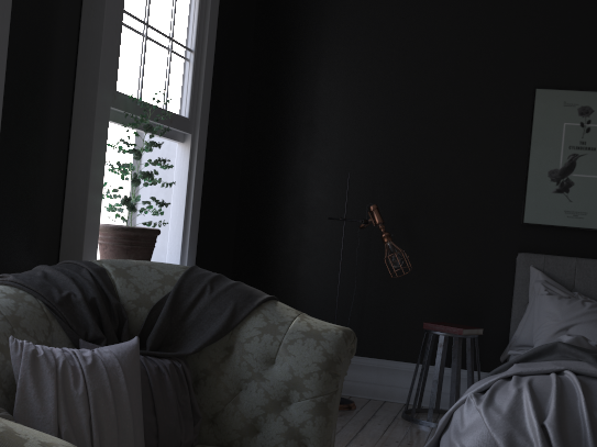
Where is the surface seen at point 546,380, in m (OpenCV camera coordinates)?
(1.32, 0.84, 5.24)

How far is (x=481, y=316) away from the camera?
25.5 feet

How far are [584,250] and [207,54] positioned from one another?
328 centimetres

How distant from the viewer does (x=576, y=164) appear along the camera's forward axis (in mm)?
7597

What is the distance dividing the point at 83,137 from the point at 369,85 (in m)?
3.48

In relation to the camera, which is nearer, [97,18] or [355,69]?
[97,18]

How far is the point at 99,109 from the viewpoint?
200 inches

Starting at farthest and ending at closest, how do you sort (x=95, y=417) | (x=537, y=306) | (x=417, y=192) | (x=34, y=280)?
1. (x=417, y=192)
2. (x=537, y=306)
3. (x=34, y=280)
4. (x=95, y=417)

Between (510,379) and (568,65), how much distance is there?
321 centimetres

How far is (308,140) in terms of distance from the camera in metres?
8.12

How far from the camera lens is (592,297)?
7.43 meters

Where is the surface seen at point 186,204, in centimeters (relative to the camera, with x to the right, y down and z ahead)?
(-77, -13, 664)

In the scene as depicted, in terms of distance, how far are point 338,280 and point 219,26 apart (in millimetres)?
2270

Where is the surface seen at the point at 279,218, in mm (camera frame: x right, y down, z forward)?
(-158, -46, 8154)

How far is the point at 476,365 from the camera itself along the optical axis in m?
7.77

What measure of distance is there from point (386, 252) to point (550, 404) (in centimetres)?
237

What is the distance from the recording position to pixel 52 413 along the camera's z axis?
3127 millimetres

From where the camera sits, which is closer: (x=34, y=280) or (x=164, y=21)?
(x=34, y=280)

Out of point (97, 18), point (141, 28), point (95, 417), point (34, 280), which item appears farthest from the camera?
point (141, 28)

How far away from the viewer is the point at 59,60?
4.91 meters

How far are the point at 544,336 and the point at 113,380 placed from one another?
4.31 m

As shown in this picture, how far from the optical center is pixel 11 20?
4.42 metres

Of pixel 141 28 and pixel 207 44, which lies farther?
pixel 207 44
